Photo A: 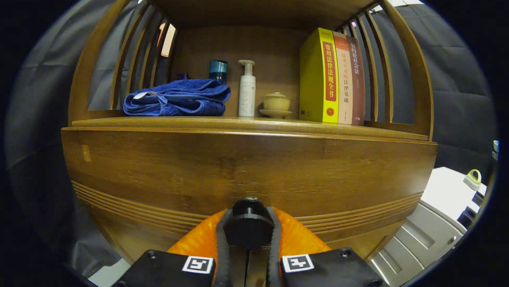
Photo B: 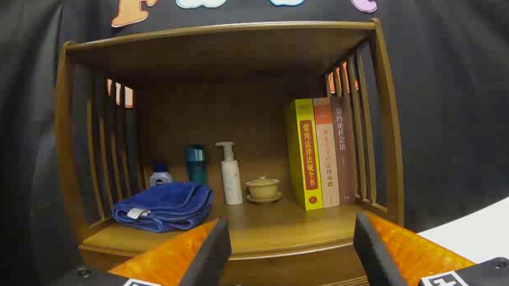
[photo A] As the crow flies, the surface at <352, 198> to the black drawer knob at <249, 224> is 0.130 m.
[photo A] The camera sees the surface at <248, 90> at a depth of 0.489 m.
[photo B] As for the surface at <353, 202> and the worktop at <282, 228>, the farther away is the surface at <353, 202>.
